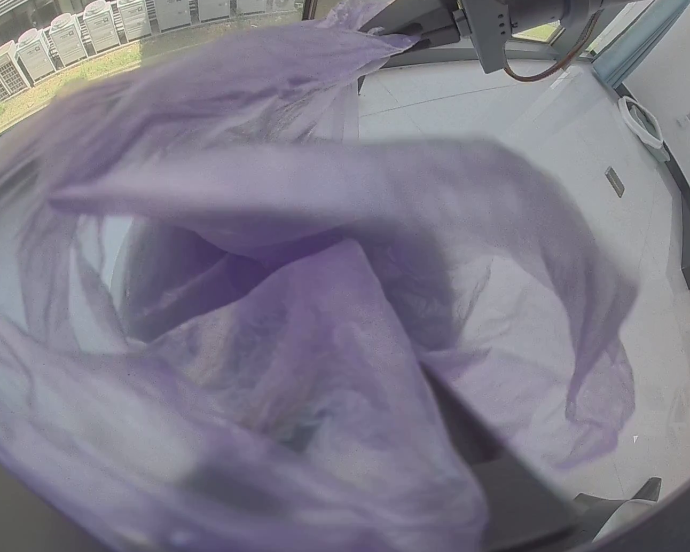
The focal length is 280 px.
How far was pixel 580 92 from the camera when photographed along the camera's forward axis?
0.946 metres

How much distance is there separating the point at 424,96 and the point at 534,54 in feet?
2.923

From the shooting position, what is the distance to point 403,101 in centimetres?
53.6

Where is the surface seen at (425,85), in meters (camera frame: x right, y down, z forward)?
(0.204, -0.471, 0.573)

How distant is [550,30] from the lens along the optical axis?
2.770 feet

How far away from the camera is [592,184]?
2.280ft

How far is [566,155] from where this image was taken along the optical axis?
26.96 inches

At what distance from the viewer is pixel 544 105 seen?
2.428ft

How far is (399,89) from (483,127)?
0.239 m

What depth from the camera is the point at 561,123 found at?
0.744m

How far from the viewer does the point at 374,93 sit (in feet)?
1.711

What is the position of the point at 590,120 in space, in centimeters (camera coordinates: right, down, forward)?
(113.3, -65.3, 86.3)

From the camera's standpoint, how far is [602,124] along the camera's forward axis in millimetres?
918

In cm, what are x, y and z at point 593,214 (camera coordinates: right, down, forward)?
(74.5, -15.2, 64.2)
